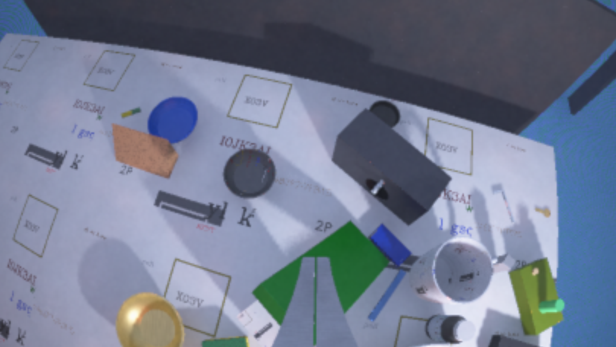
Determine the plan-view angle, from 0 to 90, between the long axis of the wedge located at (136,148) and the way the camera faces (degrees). approx. 79°
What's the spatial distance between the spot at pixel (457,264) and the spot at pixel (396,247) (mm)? approx. 107 millimeters
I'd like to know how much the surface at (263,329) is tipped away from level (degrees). approx. 0°
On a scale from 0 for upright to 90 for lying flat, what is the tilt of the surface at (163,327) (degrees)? approx. 89°
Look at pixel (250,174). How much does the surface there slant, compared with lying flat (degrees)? approx. 0°
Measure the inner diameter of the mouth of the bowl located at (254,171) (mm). approx. 86 millimeters
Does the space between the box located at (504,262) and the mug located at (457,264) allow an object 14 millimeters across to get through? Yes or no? yes
